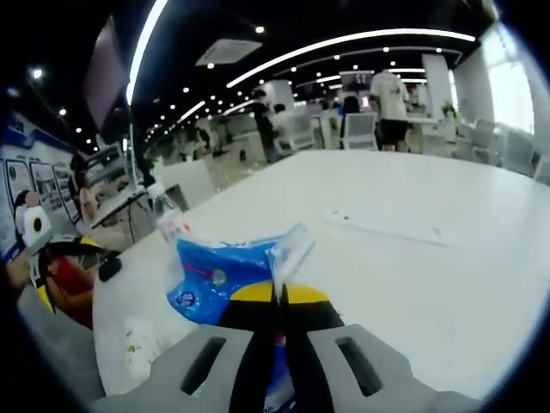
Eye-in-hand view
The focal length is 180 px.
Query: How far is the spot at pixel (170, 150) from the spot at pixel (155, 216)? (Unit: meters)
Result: 5.14
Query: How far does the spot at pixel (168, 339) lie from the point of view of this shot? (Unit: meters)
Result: 0.17
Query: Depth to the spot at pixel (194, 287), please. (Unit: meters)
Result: 0.14
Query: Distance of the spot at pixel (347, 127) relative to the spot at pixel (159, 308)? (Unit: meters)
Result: 2.25
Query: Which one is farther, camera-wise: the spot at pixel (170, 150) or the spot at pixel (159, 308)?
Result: spot at pixel (170, 150)
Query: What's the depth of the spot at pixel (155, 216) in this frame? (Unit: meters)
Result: 0.27
